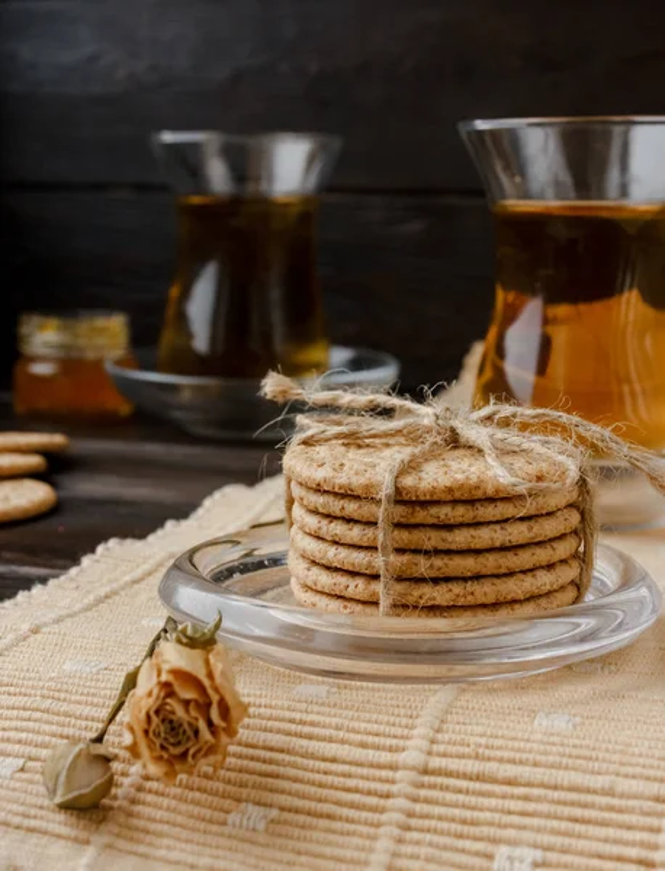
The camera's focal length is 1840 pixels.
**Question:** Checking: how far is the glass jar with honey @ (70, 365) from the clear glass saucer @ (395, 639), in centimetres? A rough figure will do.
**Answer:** 41

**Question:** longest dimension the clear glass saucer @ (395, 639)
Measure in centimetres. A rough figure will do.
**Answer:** 10

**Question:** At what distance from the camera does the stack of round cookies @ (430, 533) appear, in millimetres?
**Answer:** 412

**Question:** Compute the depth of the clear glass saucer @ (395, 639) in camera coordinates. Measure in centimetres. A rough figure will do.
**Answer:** 39

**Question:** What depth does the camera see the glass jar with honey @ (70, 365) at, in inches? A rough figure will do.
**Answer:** 31

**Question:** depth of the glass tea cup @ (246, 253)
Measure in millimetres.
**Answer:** 696

